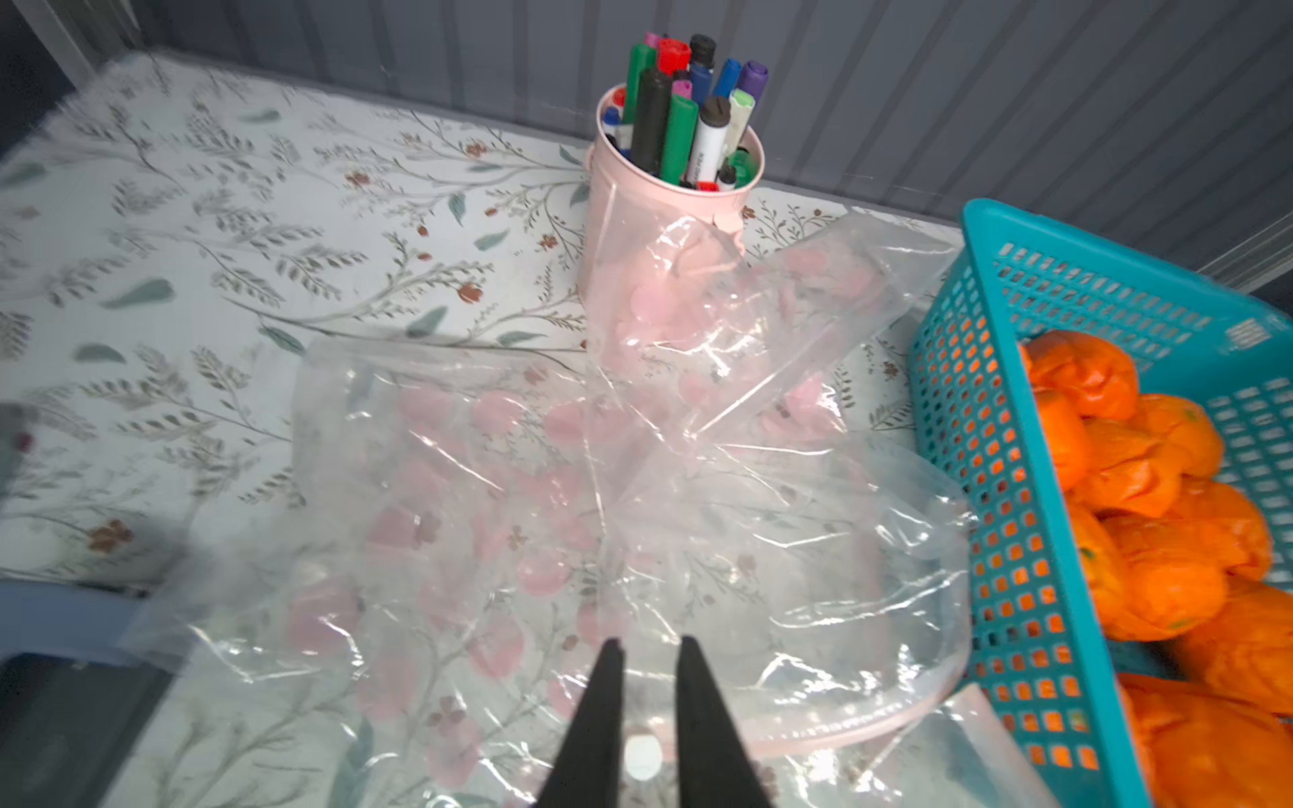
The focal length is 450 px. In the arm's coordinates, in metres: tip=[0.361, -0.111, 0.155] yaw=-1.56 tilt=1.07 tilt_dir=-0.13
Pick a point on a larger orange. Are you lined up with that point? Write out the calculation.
Larger orange: pixel (1133, 481)
Spot straight below the gripper: (575, 693)
Offset right in the image ≈ 0.328 m
Offset up in the image ≈ 0.105 m
Image right, in the arm's axes = (cos(yaw), sin(yaw)) = (cos(-1.56), sin(-1.56)) = (0.011, -1.000)
Image up, in the arm's axes = (-sin(yaw), cos(yaw)) = (1.000, 0.011)
Move = offset right × image right + offset up × image up = 0.328 × (0.011, -1.000) + 0.105 × (1.000, 0.011) = (0.109, -0.327) m
Target = tip + move = (0.361, -0.111) + (0.109, -0.327) = (0.470, -0.438) m
Distance to move = √(0.109² + (-0.327)²) = 0.345 m
Lined up (within 0.02 m)? 0.345 ≥ 0.02, so no
